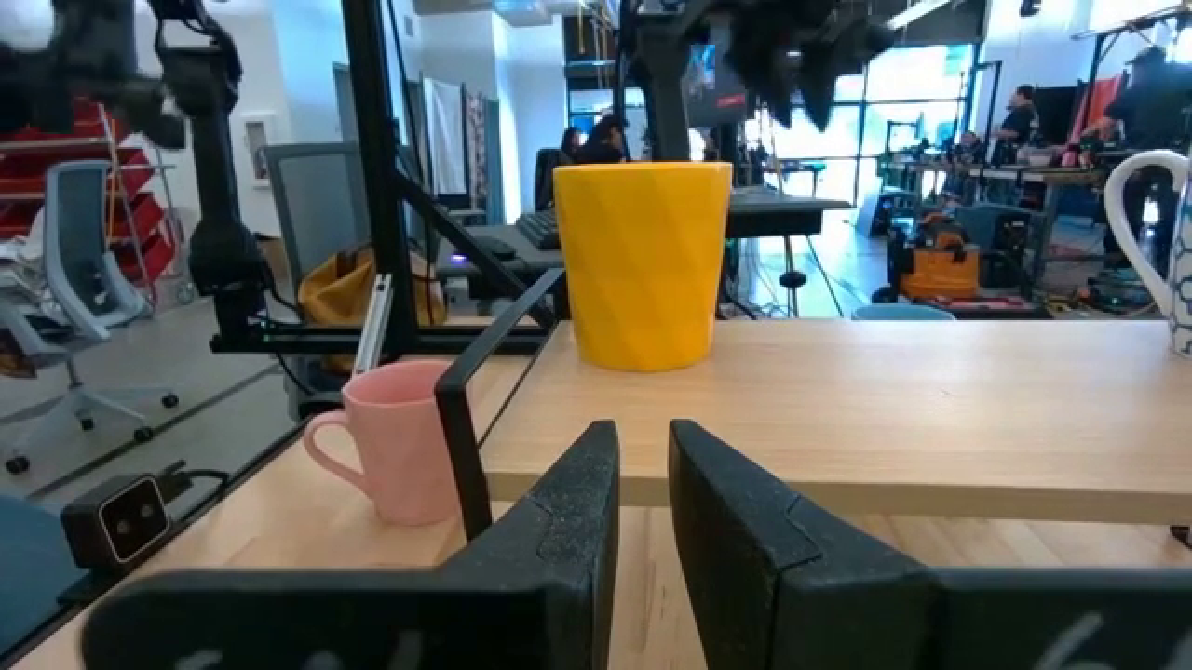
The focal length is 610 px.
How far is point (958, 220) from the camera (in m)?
3.345
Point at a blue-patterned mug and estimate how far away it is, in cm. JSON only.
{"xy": [1164, 294], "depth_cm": 29.4}
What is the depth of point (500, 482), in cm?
21.2
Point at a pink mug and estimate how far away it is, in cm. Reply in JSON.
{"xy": [386, 417], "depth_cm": 40.6}
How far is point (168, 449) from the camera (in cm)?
214.1
